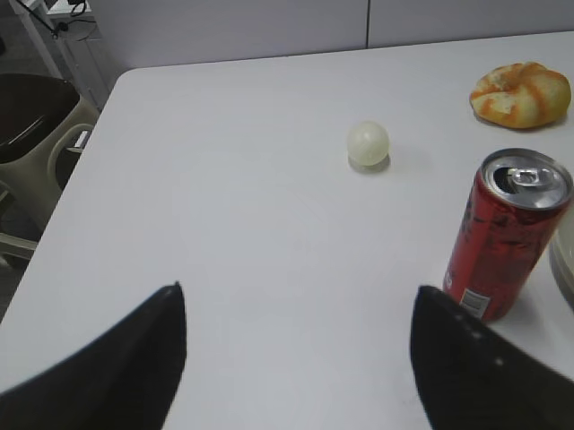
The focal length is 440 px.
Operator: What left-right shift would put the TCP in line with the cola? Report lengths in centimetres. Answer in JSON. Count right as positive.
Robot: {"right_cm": 13.5}
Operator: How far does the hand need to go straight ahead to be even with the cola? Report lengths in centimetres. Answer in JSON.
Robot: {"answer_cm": 16.0}
